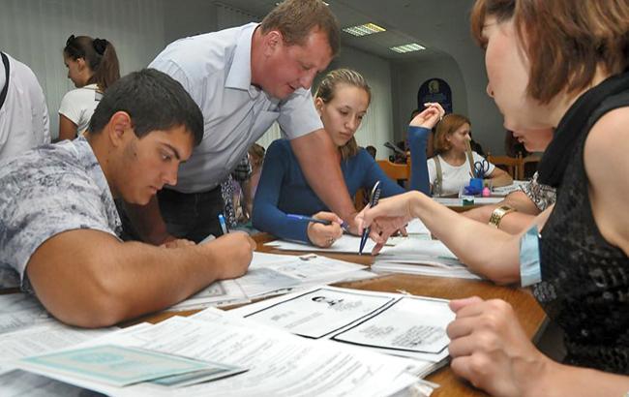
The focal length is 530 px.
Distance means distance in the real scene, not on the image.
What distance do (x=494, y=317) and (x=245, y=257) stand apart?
0.59m

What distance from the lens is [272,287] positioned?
3.18 ft

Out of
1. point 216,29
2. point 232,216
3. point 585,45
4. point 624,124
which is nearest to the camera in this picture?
point 624,124

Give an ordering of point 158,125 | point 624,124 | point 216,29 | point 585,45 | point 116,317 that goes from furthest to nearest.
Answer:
point 216,29 > point 158,125 > point 116,317 > point 585,45 > point 624,124

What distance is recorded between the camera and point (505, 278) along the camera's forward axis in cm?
98

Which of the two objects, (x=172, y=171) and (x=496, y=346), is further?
(x=172, y=171)

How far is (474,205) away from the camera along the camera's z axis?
90.6 inches

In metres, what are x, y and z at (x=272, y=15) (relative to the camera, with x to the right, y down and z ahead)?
(-0.13, -0.57, 1.64)

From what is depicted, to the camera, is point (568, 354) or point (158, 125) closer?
point (568, 354)

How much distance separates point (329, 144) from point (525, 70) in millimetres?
1186

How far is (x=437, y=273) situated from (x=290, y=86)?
2.84 feet

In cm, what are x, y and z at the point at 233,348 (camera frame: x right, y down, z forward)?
(-10, 18, 63)

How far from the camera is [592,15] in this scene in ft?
1.94

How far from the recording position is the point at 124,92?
108 centimetres

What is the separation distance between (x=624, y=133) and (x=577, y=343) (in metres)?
0.30

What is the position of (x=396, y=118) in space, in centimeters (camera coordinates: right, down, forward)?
(159, -155, 1022)

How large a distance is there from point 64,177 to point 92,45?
7.50 ft

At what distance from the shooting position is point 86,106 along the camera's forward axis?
8.91ft

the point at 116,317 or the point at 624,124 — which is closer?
the point at 624,124

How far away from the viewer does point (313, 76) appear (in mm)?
1691

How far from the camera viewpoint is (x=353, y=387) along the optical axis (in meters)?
0.52

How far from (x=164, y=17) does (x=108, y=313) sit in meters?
5.08

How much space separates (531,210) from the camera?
1.57m
